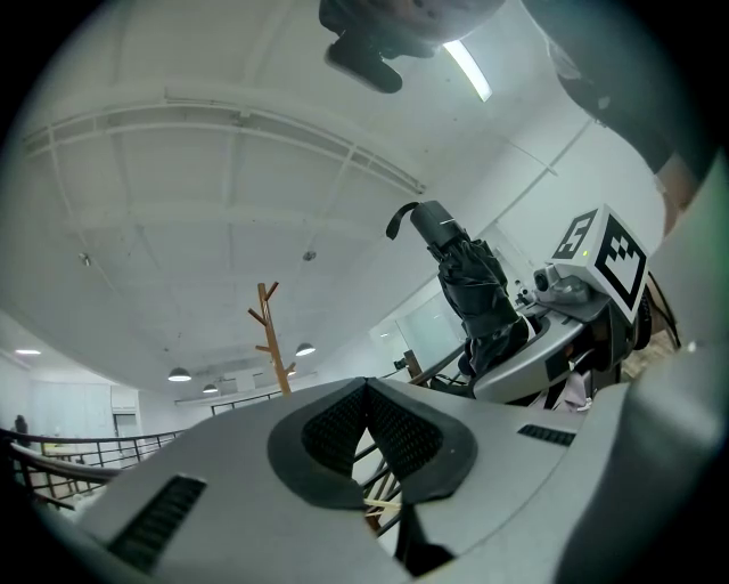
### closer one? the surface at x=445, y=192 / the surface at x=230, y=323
surface at x=445, y=192

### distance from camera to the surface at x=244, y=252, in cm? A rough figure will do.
250

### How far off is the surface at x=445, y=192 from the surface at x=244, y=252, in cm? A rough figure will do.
358

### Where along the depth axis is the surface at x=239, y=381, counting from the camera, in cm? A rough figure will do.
504

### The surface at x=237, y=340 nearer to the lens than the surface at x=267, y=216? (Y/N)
N

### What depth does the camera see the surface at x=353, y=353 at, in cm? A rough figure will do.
479

